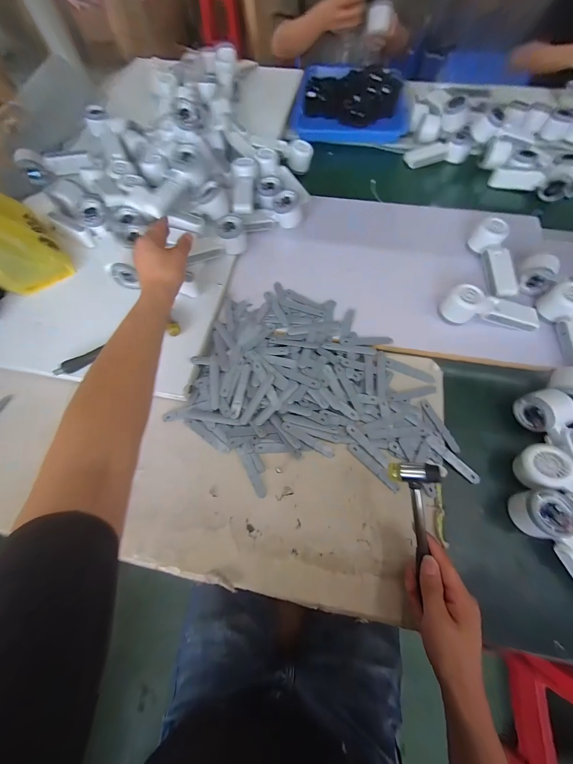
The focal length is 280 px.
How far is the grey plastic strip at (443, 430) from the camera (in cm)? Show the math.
Endpoints: (422, 400), (458, 454)
Actual size: about 10.7 cm
Size in the image = sqrt((458 - 422)^2 + (454 - 400)^2) = 65 px
Distance = focal length * actual size / size in the image = 280 * 10.7 / 65 = 46.1 cm
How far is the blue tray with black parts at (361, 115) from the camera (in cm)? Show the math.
Endpoints: (291, 111), (408, 112)
Actual size: about 36.1 cm
Size in the image = sqrt((408 - 291)^2 + (112 - 111)^2) = 117 px
Distance = focal length * actual size / size in the image = 280 * 36.1 / 117 = 86.4 cm
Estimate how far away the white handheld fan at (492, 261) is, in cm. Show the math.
Endpoints: (487, 217), (500, 297)
Actual size: about 16.2 cm
Size in the image = sqrt((500 - 487)^2 + (297 - 217)^2) = 81 px
Distance = focal length * actual size / size in the image = 280 * 16.2 / 81 = 56.0 cm
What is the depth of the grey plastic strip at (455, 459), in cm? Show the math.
Endpoints: (427, 436), (478, 483)
Actual size: about 11.1 cm
Size in the image = sqrt((478 - 427)^2 + (483 - 436)^2) = 69 px
Distance = focal length * actual size / size in the image = 280 * 11.1 / 69 = 45.0 cm
